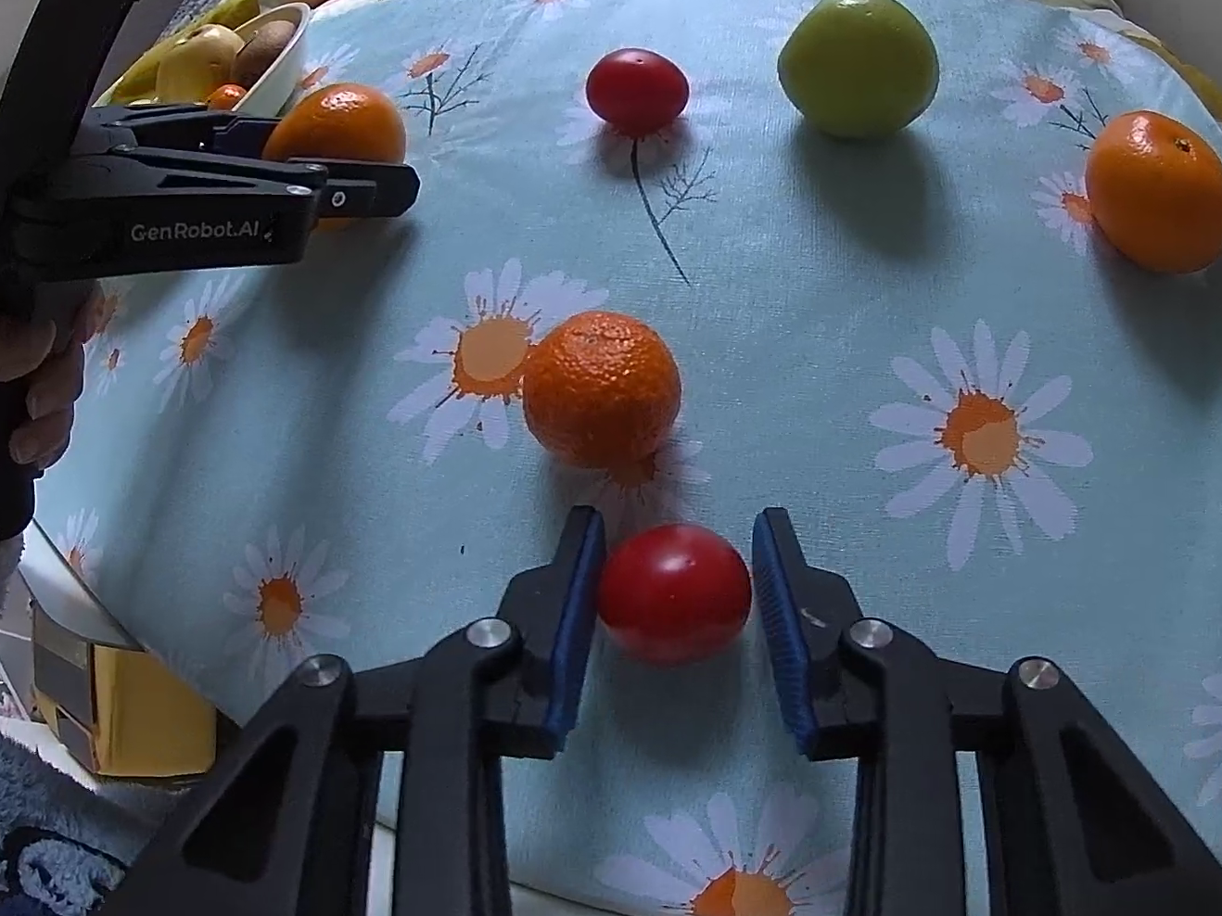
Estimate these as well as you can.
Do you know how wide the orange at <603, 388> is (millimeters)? Something like 35 millimeters.
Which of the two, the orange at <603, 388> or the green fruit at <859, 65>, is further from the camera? The green fruit is the more distant one.
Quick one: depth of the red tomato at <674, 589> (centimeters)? I'd say 10.0 centimeters.
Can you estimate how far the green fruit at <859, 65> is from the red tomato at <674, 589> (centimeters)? roughly 14.9 centimeters
